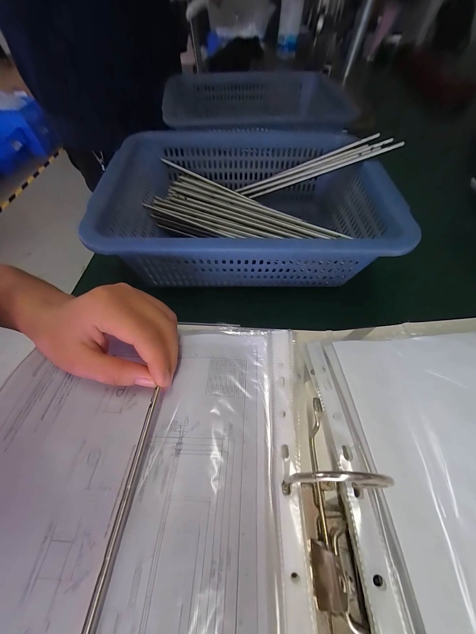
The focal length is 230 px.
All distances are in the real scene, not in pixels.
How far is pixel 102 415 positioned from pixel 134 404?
0.074 feet

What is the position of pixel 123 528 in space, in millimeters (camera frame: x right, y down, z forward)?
(-66, 121, 134)

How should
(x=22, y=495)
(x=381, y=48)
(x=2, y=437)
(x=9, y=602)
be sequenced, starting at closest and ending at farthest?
1. (x=9, y=602)
2. (x=22, y=495)
3. (x=2, y=437)
4. (x=381, y=48)

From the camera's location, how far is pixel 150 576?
0.121m

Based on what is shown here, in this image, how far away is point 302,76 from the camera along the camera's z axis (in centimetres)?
41.5

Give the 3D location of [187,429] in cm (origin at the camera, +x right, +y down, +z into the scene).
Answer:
(-3.6, 8.0, 16.7)

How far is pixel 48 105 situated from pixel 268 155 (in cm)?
51.0

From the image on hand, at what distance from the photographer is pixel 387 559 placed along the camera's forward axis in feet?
0.403

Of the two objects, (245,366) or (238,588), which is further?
(245,366)

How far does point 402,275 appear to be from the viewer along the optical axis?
0.649m

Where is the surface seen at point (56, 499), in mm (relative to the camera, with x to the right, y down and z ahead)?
(-110, 111, 141)

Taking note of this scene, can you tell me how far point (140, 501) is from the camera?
14.2cm

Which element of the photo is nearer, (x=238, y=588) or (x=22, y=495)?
(x=238, y=588)

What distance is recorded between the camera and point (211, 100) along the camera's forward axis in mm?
448

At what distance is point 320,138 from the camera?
1.023 feet

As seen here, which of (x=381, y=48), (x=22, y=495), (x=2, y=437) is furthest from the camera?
(x=381, y=48)

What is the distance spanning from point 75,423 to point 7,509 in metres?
0.052

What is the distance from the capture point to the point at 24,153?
1457 mm

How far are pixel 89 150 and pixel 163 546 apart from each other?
685 mm

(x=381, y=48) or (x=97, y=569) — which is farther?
(x=381, y=48)

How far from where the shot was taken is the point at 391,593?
0.377 ft

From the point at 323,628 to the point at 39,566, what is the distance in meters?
0.152

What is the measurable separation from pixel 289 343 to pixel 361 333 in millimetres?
84
